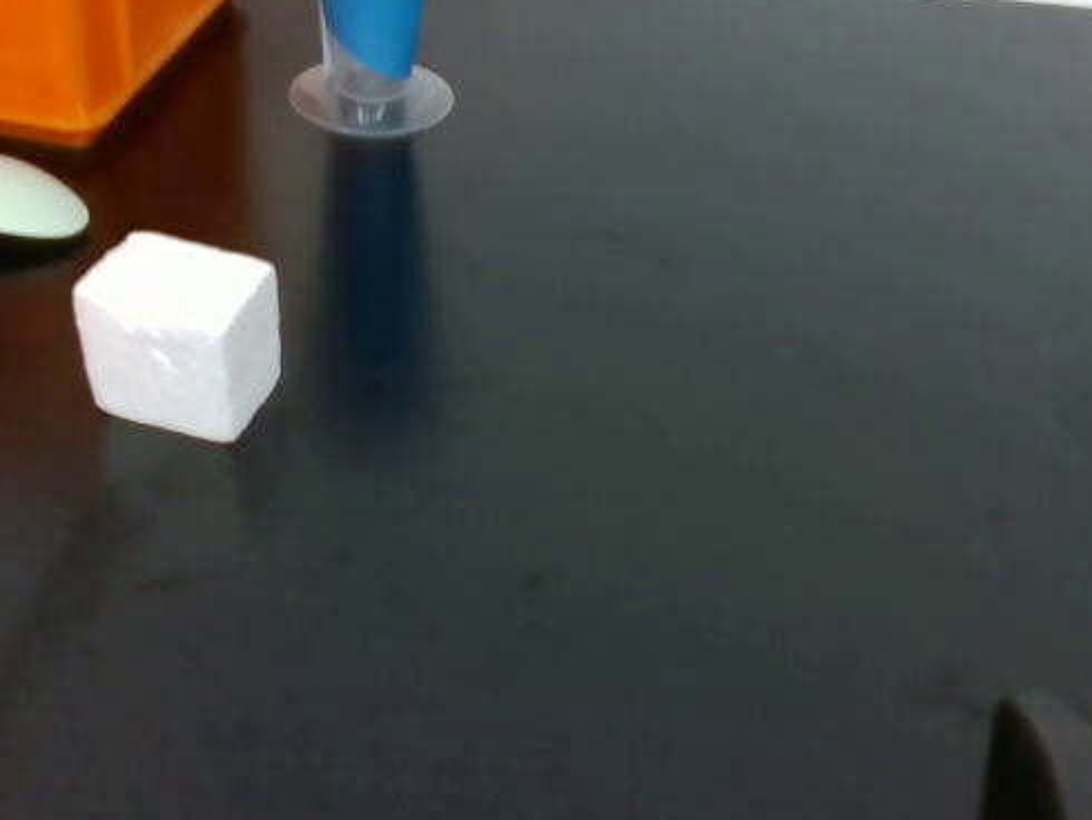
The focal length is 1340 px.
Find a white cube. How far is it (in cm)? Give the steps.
Pixel: (179, 317)
Opposite edges: (154, 424), (198, 244)
Size in pixels = √((198 - 154)² + (424 - 244)²) = 185 px
Real size ≈ 3.6 cm
Depth = focal length · real size / size in pixels = 1340 · 3.6 / 185 = 26.1 cm
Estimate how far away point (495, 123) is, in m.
0.358
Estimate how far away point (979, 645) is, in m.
0.242
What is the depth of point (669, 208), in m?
0.338
